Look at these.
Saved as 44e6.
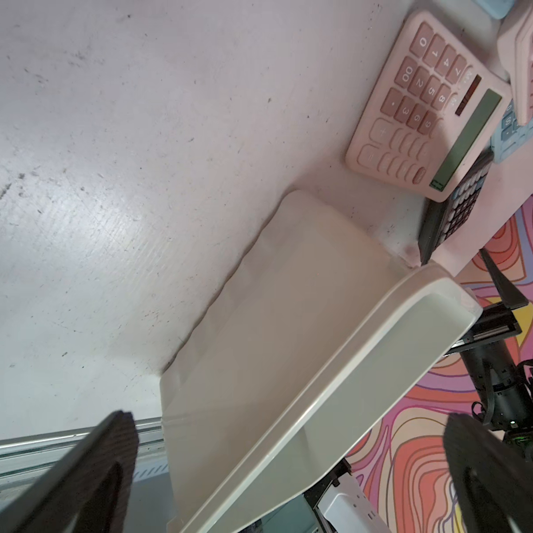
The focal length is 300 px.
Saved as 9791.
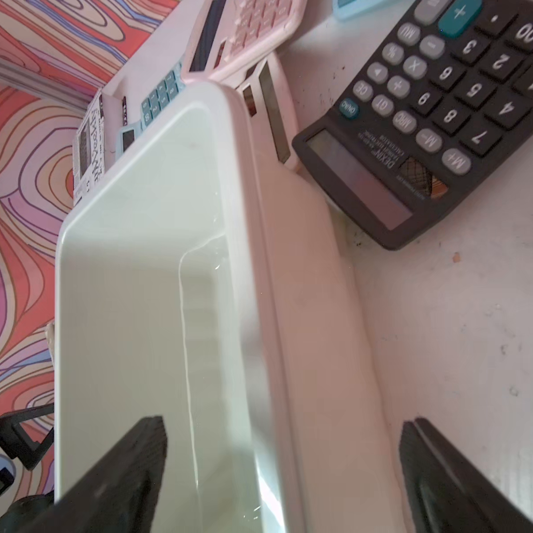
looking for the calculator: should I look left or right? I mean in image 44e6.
Right
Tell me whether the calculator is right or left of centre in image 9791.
Right
